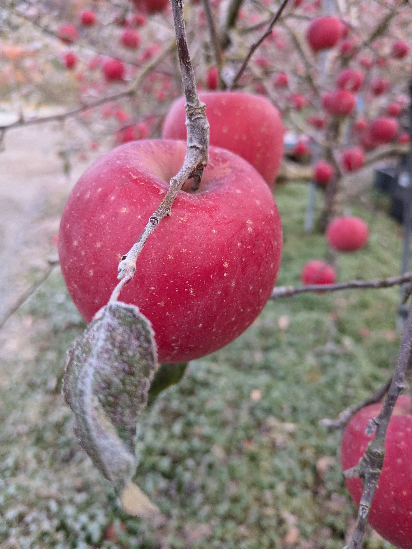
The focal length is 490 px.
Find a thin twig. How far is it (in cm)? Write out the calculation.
Position in the image: (356, 408)
Edge pixels: (323, 426), (391, 381)
Span in the image = √((391 - 323)² + (426 - 381)²) = 82 px
Actual span ≈ 4.8 cm
Depth = focal length · actual span / span in the image = 490 · 4.8 / 82 = 28.7 cm
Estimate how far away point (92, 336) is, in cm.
16.1
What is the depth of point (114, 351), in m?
0.16
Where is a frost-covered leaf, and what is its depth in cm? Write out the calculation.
Position in the image: (112, 393)
Edge pixels: (109, 303), (130, 512)
Span in the image = √((130 - 109)² + (512 - 303)²) = 210 px
Actual span ≈ 6.9 cm
Depth = focal length · actual span / span in the image = 490 · 6.9 / 210 = 16.1 cm
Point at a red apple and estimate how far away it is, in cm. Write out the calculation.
Position in the image: (180, 252)
Edge pixels: (70, 194), (271, 291)
Span in the image = √((271 - 70)² + (291 - 194)²) = 223 px
Actual span ≈ 9.4 cm
Depth = focal length · actual span / span in the image = 490 · 9.4 / 223 = 20.7 cm
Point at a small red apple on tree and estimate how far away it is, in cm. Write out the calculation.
Position in the image: (237, 128)
Edge pixels: (173, 104), (282, 145)
Span in the image = √((282 - 173)² + (145 - 104)²) = 116 px
Actual span ≈ 7.2 cm
Depth = focal length · actual span / span in the image = 490 · 7.2 / 116 = 30.4 cm
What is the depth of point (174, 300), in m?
0.20
